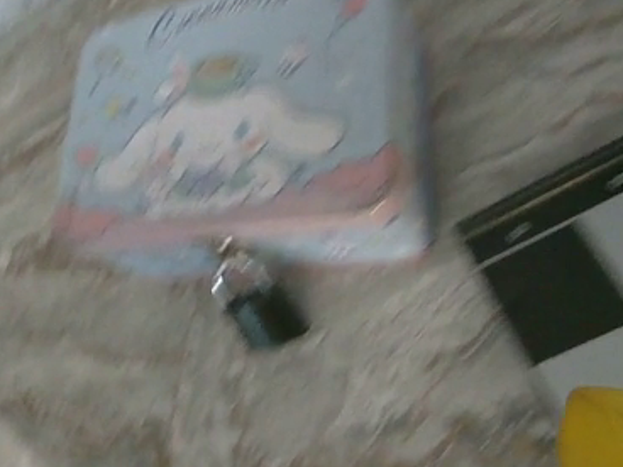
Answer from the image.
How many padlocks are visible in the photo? One padlock
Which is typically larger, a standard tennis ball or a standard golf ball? A tennis ball
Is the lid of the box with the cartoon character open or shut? The lid of the box is shut.
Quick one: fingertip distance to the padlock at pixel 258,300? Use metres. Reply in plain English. My estimate: 0.219 meters.
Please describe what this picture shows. The blurry picture shows a pale blue and pink box decorated with a white, long-eared cartoon character, with a dark padlock at its front, on a marble-patterned surface beside a partly visible black and white object and a yellow object.
